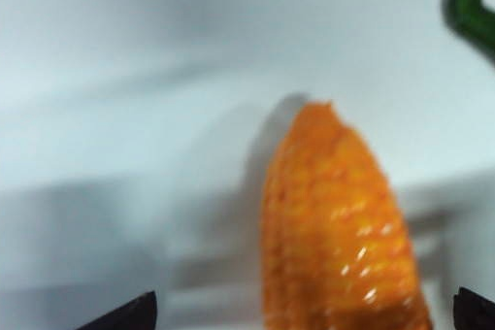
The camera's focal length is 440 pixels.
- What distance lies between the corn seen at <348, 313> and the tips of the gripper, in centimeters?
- Around 2.7 centimeters.
